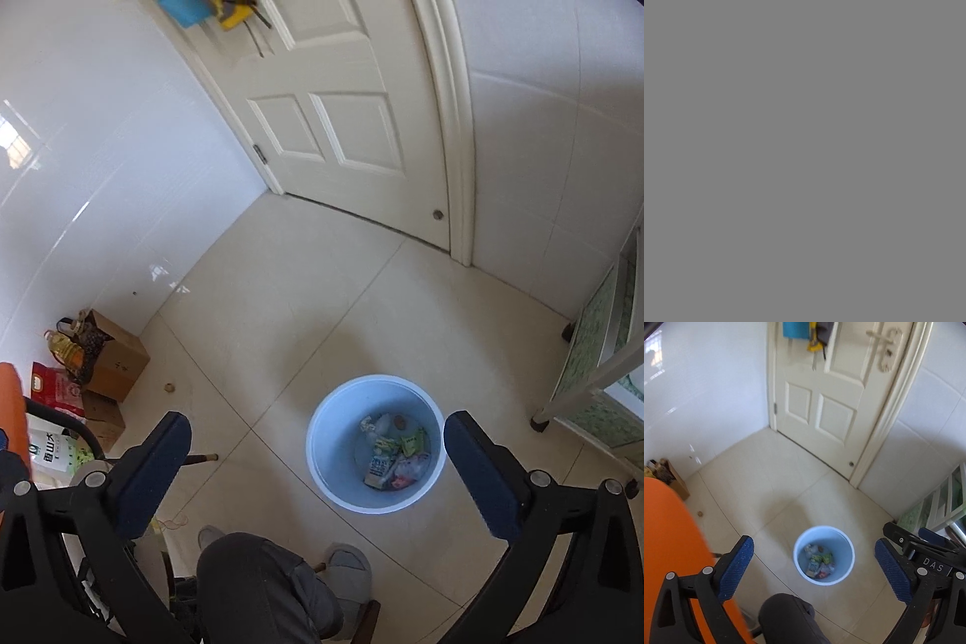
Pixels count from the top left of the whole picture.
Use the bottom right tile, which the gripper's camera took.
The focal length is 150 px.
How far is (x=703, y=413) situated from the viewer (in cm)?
62.3

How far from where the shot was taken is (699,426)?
0.663 metres

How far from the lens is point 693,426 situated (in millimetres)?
640

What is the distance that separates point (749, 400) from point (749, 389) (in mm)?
68

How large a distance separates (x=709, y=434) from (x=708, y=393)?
0.255m

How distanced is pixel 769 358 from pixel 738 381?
20.0 cm

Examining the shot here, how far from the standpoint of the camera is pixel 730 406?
69.8 centimetres

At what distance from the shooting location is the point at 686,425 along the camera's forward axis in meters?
0.603

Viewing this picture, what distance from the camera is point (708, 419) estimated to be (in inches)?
26.52

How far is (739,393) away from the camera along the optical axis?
26.29 inches

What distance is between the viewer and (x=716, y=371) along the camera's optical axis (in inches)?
19.51

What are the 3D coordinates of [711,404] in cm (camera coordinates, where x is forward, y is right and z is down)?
(61.8, -49.1, -41.2)

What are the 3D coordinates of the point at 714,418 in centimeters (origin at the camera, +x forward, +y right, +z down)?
(69.1, -50.5, -35.9)
